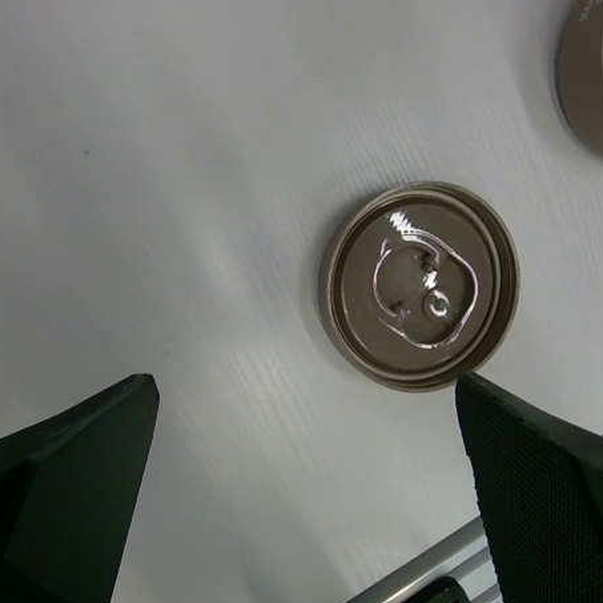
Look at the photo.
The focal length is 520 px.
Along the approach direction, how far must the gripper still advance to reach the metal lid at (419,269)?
0.130 m
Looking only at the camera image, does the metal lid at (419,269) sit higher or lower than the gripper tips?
higher
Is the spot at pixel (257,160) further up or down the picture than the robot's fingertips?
up
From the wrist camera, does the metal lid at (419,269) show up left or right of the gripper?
right
